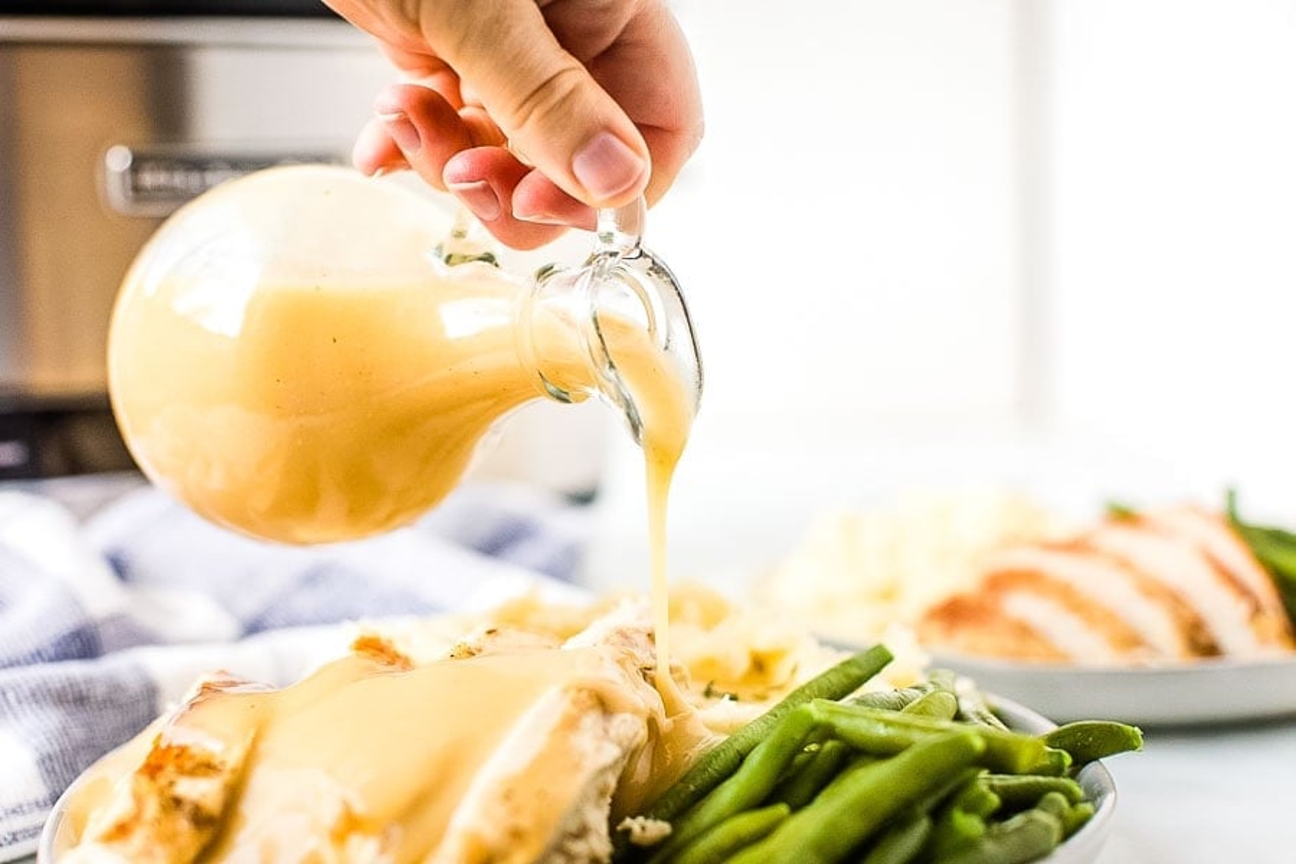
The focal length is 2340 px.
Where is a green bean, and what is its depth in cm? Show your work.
Position in the image: (761, 729)
Edge pixels: (648, 815), (884, 645)
Span in pixels = sqrt((884 - 648)^2 + (815 - 645)^2) = 291 px
Real span: about 6.1 cm
Depth = focal length * real span / span in pixels = 2340 * 6.1 / 291 = 49.1 cm
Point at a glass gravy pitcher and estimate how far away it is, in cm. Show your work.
Position in the image: (372, 352)
Edge pixels: (108, 365), (691, 330)
Span in pixels = sqrt((691 - 108)^2 + (365 - 330)^2) = 584 px
Real span: about 13.8 cm
Depth = focal length * real span / span in pixels = 2340 * 13.8 / 584 = 55.3 cm
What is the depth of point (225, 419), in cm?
55.3
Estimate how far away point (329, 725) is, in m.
0.48
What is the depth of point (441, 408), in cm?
55.0
